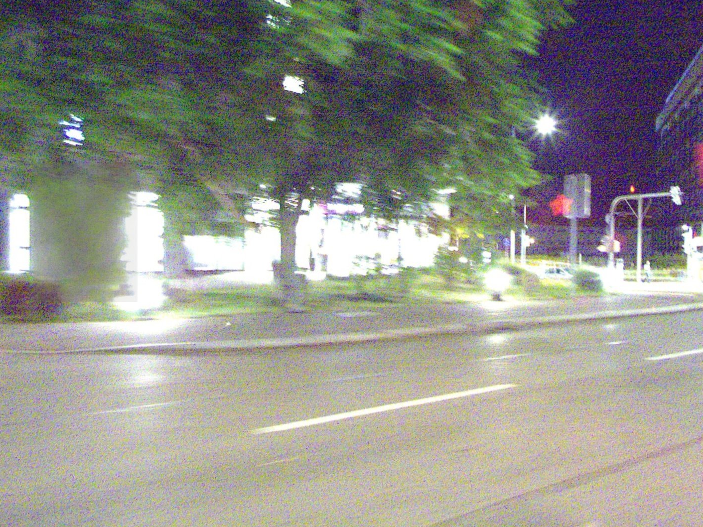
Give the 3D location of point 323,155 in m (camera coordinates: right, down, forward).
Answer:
(-0.69, -2.56, 11.99)

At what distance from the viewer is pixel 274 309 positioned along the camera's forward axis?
31.9 ft

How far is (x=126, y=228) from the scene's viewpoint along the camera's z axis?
20.8 meters

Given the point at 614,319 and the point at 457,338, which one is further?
the point at 614,319

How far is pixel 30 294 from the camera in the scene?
10388 mm

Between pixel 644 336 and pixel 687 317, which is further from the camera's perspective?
pixel 687 317

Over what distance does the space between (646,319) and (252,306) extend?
855 cm

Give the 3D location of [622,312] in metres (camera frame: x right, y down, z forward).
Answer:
(6.56, 1.13, 12.14)

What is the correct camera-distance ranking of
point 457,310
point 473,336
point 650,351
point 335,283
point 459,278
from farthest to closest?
point 459,278 > point 335,283 > point 457,310 > point 473,336 > point 650,351

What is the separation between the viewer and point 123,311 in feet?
32.8

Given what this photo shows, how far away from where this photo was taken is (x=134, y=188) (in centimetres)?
981

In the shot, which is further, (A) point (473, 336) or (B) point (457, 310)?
(B) point (457, 310)

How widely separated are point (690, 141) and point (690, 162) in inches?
237

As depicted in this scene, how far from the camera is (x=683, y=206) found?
6945 centimetres

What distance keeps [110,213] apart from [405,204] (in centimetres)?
809

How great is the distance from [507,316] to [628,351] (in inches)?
139

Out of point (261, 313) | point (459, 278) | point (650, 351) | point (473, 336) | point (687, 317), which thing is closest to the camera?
point (650, 351)

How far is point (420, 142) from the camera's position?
10.1 m

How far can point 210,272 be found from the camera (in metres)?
20.2

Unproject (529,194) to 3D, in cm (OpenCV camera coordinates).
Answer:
(727, -271, 2022)

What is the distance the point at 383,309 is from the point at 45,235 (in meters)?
16.3

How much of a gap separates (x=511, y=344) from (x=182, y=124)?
7678 millimetres

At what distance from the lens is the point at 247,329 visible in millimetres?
7845
